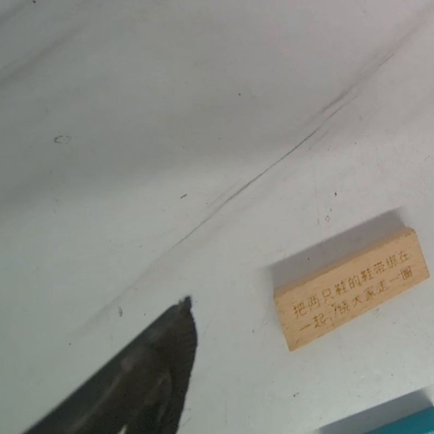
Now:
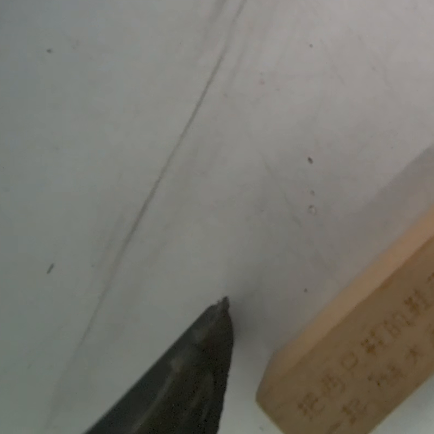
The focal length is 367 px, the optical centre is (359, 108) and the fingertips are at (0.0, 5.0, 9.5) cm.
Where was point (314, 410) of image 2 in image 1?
[300, 312]
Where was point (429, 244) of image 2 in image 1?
[379, 249]
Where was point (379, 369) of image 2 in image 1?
[338, 302]
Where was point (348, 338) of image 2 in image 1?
[329, 281]
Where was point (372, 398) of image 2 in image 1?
[330, 316]
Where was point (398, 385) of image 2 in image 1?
[344, 314]
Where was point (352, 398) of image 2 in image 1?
[320, 313]
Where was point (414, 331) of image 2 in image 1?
[360, 288]
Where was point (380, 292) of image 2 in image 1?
[351, 263]
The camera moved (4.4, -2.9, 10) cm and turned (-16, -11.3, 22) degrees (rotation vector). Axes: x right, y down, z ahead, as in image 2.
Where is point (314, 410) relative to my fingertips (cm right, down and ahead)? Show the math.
Same point in image 1: (300, 312)
Lens distortion: small
Corrected for the turn = (300, 312) rotated by (16, 11.3, -22) degrees = (428, 189)
Disparity in y = 189 - 410 = -221 px
Pixels from centre = 189 - 108 = 81 px
Depth = (focal length × move down - pixels from centre × move ahead) / disparity = (367 × (-2.9) - 81 × 10) / (-221) = (-1064.3 - 810) / (-221) = -1874.3 / (-221) = 8.5 cm
Right of the camera ≈ -1.0 cm
Down from the camera ≈ 6.5 cm
Offset = (right, down, depth) - fingertips = (-1.0, 6.5, 8.5) - (0.0, 5.0, 9.5) = (-1.0, 1.5, -1.0) cm
Between the fingers? yes
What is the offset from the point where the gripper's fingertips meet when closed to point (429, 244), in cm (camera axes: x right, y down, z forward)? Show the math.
Same point in image 1: (379, 249)
Lens distortion: small
Corrected for the turn = (379, 249) rotated by (16, 11.3, -22) degrees = (481, 115)
Disparity in y = 115 - 244 = -129 px
Pixels from centre = 115 - 108 = 7 px
Depth = (focal length × move down - pixels from centre × move ahead) / disparity = (367 × (-2.9) - 7 × 10) / (-129) = (-1064.3 - 70) / (-129) = -1134.3 / (-129) = 8.8 cm
Right of the camera ≈ 1.7 cm
Down from the camera ≈ 3.0 cm
Offset = (right, down, depth) - fingertips = (1.7, 3.0, 8.8) - (0.0, 5.0, 9.5) = (1.7, -2.0, -0.7) cm
Between the fingers? no
